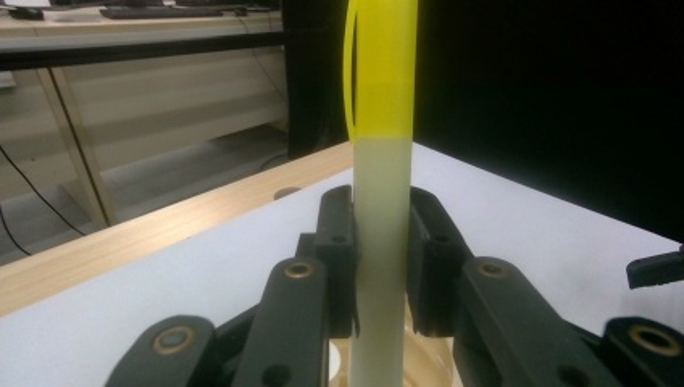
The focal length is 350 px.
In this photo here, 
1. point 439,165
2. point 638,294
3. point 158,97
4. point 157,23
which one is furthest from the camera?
point 158,97

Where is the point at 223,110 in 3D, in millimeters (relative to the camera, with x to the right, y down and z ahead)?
(-550, -385, 1613)

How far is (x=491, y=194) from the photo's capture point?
478 millimetres

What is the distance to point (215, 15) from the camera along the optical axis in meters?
1.49

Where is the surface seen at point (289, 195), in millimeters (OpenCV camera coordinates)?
(-67, 3, 446)

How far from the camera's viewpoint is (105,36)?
1.14m

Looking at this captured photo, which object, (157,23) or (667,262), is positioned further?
(157,23)

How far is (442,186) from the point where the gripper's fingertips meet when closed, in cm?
39.8

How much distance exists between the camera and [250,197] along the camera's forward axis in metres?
0.48

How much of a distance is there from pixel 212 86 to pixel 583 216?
1.48m

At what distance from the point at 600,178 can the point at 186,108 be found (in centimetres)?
145.2

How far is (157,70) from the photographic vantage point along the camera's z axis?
1.33m

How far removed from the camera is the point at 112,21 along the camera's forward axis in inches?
48.11

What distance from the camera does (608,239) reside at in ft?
1.33

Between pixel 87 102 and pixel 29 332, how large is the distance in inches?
47.74

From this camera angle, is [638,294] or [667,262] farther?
[638,294]

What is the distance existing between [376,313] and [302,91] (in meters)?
1.48

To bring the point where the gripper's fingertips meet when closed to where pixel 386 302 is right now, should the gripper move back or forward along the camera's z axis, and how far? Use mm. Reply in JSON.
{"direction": "back", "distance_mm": 20}

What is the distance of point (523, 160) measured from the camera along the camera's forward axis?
696mm

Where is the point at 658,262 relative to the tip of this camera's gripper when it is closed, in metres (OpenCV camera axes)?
(0.243, 0.047, 0.164)

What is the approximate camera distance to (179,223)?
0.42m

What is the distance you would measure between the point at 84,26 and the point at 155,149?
47.9 centimetres

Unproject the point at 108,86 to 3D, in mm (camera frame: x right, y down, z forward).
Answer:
(-828, -382, 1231)

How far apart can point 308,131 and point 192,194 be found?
61.4 cm

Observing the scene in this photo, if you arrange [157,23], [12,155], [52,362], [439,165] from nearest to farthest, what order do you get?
1. [52,362]
2. [439,165]
3. [12,155]
4. [157,23]

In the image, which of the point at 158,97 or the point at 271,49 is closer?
the point at 158,97

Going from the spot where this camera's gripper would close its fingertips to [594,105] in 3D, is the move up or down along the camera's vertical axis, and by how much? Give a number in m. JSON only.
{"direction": "up", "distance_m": 0.154}
